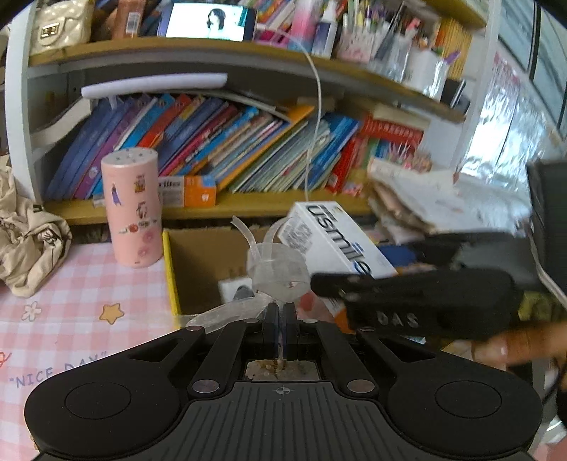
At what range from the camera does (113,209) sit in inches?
11.76

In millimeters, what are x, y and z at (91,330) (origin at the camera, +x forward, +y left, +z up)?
(255, 243, -107)

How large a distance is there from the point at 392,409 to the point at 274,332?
59 mm

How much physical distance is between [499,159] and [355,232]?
1.614 m

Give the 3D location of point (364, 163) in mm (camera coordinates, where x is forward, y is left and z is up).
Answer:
(599, -194, 196)

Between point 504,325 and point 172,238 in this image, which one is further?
point 172,238

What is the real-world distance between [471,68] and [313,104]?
45.7 cm

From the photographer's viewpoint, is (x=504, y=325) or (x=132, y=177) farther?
(x=132, y=177)

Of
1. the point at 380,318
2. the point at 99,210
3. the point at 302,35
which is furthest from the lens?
the point at 99,210

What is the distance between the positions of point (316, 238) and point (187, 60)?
421mm

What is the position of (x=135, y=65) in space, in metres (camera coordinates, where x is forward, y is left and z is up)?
(0.363, 0.287, 0.345)

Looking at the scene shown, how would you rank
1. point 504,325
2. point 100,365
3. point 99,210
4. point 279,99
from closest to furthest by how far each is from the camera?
point 100,365, point 504,325, point 99,210, point 279,99

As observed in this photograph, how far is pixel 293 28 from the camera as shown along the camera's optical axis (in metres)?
0.340

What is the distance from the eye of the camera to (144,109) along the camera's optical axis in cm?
36.4

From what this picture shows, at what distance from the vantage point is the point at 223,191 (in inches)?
20.30

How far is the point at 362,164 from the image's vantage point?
1.970 feet

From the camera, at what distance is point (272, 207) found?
0.504 m

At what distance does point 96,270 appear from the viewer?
0.333 metres

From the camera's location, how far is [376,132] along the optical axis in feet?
1.828

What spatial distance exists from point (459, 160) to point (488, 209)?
0.598 metres

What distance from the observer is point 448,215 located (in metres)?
0.468

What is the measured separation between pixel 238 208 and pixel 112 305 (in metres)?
0.277

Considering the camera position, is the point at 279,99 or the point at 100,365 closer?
the point at 100,365
